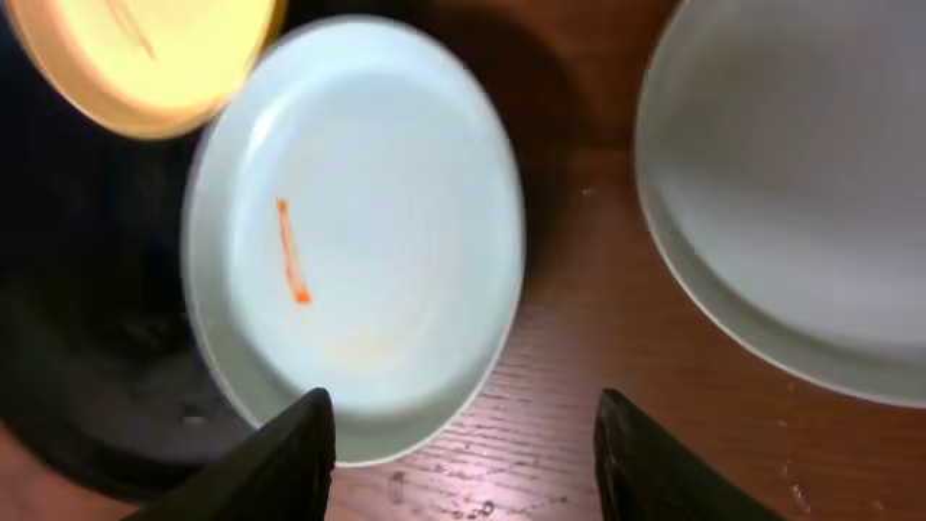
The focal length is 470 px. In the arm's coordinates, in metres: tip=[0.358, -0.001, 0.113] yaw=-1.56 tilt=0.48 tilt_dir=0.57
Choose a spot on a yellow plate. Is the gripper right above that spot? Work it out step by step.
Yellow plate: at (146, 60)
Where the gripper would land: (531, 329)
Error right in the image ≈ -0.199 m
Error up in the image ≈ 0.133 m
Image right, in the arm's axes = (cos(yaw), sin(yaw)) = (cos(-1.56), sin(-1.56)) = (0.011, -1.000)
Image up, in the arm's axes = (-sin(yaw), cos(yaw)) = (1.000, 0.011)
Move = error right × image right + error up × image up = -0.199 × (0.011, -1.000) + 0.133 × (1.000, 0.011) = (0.131, 0.200) m
Goal = tip + move = (0.358, -0.001) + (0.131, 0.200) = (0.489, 0.199) m
Length of the move = √(0.131² + 0.200²) = 0.239 m
Lined up (within 0.02 m)? 0.239 ≥ 0.02, so no
